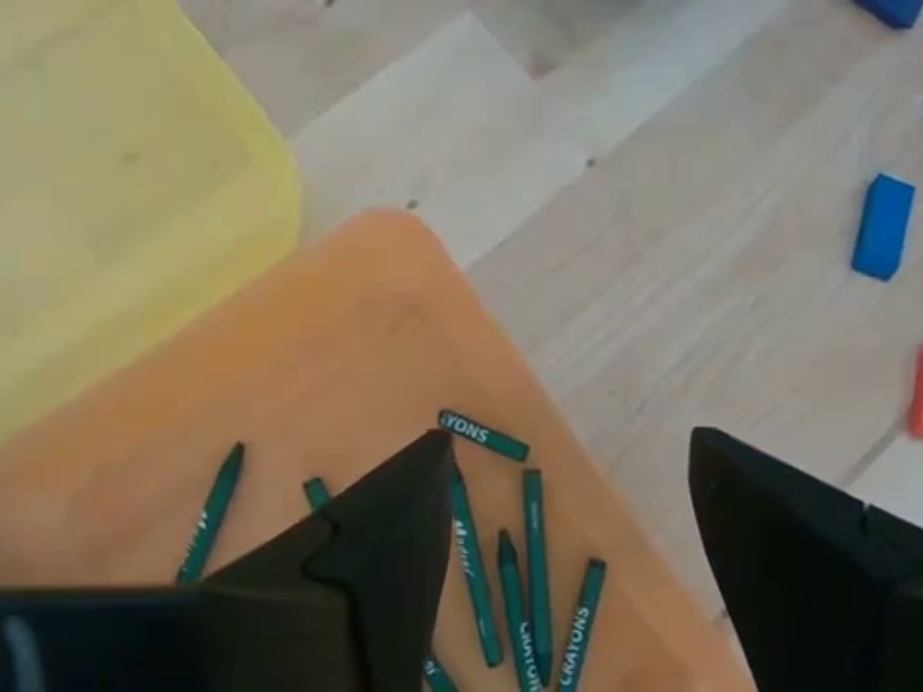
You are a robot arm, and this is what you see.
To crop this photo so the blue eraser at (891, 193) is cut out but the dark green crayon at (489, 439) stays in, which side should be trimmed: left or right? Answer in JSON.
Answer: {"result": "right"}
If you cropped inward from the left edge of this photo, which would be cut off first, the blue eraser or the dark green crayon? Answer in JSON.
Answer: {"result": "the dark green crayon"}
In OpenGL-style texture coordinates with v = 0 at the bottom of the image, which has the greater v, the blue eraser or the dark green crayon? Answer in JSON.
Answer: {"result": "the blue eraser"}
